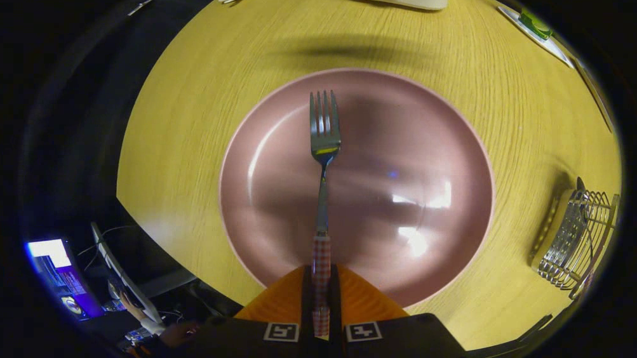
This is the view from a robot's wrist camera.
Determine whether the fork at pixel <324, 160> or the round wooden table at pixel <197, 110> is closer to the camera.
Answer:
The fork
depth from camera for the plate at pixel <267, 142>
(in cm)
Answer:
About 16.5 cm
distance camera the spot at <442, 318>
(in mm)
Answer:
About 130 mm
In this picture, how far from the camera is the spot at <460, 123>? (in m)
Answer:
About 0.117 m
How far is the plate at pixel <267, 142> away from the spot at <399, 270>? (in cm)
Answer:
About 15.9 cm
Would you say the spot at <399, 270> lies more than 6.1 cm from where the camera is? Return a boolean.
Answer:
True
